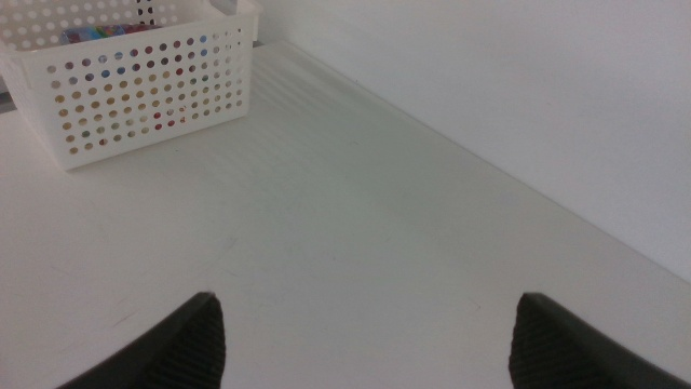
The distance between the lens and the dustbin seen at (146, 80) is 52 centimeters.
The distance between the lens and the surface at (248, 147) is 61 centimeters.
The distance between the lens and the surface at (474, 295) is 47 centimeters.
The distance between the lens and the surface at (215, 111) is 62 centimeters.
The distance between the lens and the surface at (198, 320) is 10 centimeters.
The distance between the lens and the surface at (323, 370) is 39 centimeters.
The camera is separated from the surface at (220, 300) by 43 centimeters.
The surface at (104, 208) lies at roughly 50 centimeters from the camera.
